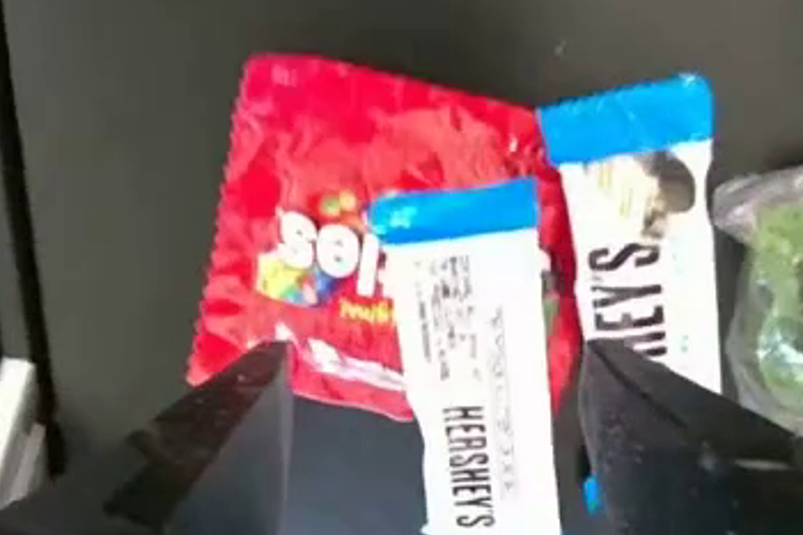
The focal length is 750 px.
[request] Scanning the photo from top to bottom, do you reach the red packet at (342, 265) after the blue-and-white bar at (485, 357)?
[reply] no
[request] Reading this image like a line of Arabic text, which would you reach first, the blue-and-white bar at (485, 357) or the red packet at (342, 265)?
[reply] the blue-and-white bar
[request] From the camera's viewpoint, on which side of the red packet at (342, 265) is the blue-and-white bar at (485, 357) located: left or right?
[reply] right
